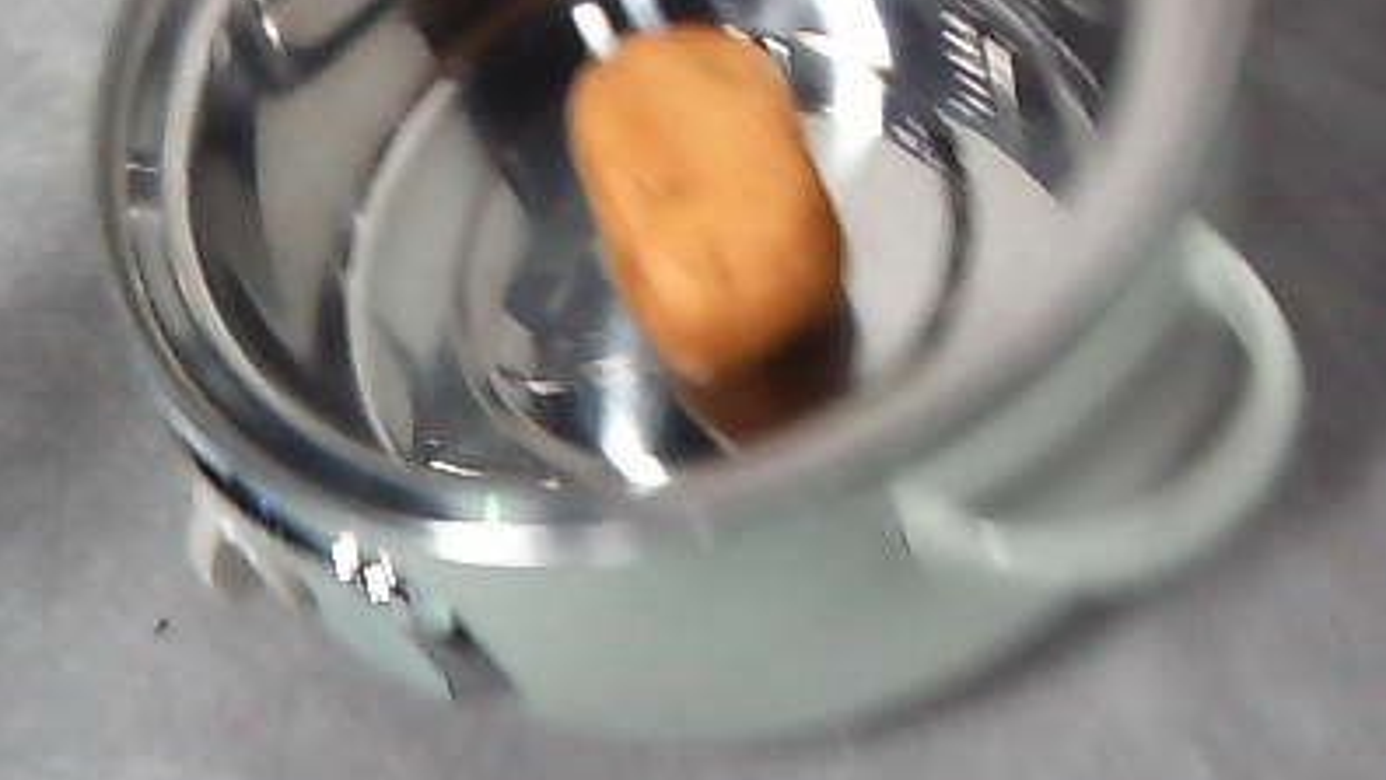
- width of the orange-brown potato located at x=719, y=229 in scene: 4.9 centimeters
- depth of the orange-brown potato located at x=719, y=229: 33.8 centimeters
